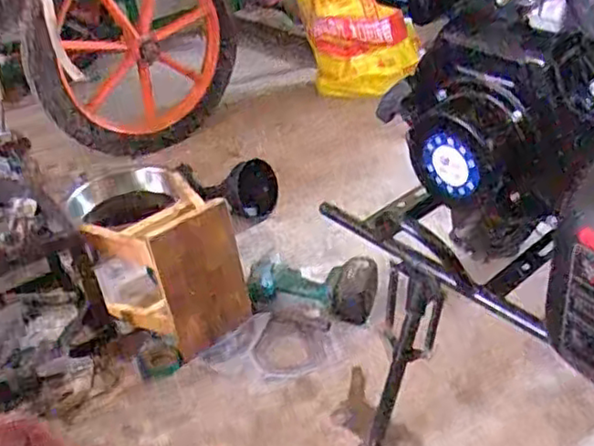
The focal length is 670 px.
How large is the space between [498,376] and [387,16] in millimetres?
1251

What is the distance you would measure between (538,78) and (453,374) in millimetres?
561

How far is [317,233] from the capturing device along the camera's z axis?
146.8cm

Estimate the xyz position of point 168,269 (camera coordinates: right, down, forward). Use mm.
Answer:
(-231, 83, 1195)

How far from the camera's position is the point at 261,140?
1941mm

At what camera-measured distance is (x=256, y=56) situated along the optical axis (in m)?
2.42

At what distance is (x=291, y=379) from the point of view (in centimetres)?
115.4

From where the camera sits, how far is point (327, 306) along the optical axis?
124.7cm

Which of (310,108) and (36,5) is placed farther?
(310,108)

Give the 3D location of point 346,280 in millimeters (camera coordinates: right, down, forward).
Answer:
(93, 108, 1262)

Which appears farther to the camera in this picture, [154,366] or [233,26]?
[233,26]

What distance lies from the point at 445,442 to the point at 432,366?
0.16m

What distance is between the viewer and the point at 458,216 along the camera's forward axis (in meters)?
1.24

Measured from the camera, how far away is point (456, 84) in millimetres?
815

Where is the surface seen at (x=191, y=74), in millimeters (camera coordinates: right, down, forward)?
(-311, -436, 1955)

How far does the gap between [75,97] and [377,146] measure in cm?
84.2

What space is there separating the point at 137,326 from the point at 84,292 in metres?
0.16

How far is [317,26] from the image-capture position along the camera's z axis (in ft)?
6.68

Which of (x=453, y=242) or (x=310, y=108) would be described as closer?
(x=453, y=242)

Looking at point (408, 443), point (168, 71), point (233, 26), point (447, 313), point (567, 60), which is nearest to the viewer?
point (567, 60)

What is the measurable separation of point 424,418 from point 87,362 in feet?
2.07

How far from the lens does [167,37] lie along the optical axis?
1.83m

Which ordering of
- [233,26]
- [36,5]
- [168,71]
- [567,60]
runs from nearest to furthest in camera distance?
[567,60] < [36,5] < [168,71] < [233,26]
